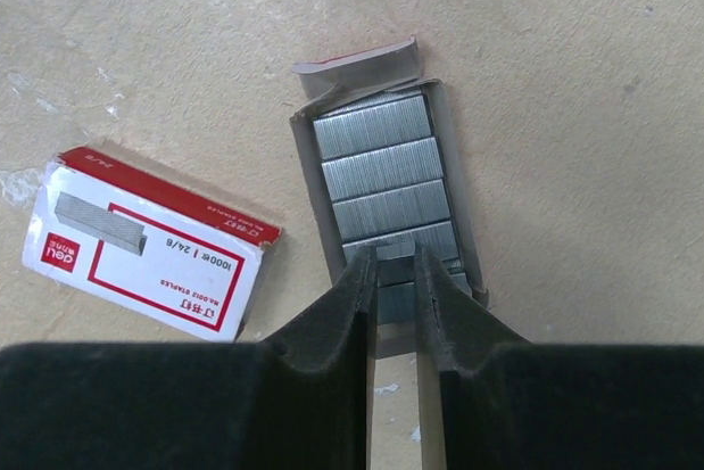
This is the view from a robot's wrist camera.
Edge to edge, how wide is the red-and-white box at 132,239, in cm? ~4 cm
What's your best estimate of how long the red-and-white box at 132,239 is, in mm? ~68 mm
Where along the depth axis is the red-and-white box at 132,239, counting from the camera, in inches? ~6 in
